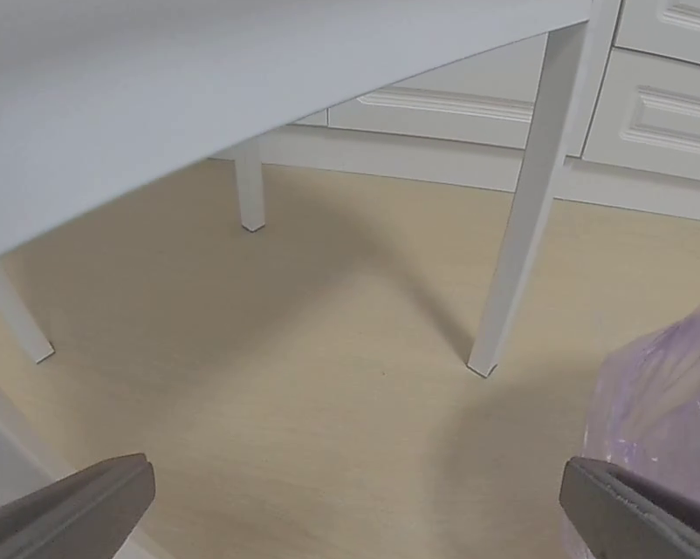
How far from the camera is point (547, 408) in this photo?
0.430 meters

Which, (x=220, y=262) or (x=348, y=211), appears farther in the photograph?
(x=348, y=211)

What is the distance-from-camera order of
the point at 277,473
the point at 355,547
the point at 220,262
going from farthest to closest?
the point at 220,262 → the point at 277,473 → the point at 355,547

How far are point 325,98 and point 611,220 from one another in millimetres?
718

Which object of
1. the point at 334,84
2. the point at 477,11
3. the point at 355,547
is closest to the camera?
the point at 334,84

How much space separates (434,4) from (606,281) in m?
0.561

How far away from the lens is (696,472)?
17.6 centimetres

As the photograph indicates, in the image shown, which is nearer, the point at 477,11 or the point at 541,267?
the point at 477,11

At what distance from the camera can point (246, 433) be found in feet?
1.350

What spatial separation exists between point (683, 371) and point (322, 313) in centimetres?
38.1

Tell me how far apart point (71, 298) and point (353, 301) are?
366mm

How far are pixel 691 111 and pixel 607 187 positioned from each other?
0.180m

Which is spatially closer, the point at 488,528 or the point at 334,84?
the point at 334,84

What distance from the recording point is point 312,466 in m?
0.390

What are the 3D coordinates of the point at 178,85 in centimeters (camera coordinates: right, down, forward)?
(-3.0, -3.3, 7.1)

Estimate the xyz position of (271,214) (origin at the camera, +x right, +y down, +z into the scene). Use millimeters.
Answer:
(-119, -98, 671)

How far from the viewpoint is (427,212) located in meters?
0.678

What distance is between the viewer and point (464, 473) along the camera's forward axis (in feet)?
1.262

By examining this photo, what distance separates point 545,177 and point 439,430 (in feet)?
0.821

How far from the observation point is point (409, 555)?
0.333 metres

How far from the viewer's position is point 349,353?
0.483 metres

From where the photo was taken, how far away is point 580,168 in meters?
0.660

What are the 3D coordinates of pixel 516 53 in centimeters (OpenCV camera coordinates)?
(23.2, -31.1, 55.9)
